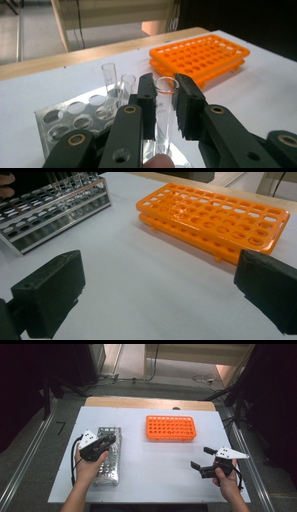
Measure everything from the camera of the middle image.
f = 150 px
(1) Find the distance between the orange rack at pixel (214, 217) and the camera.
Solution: approximately 0.256 meters
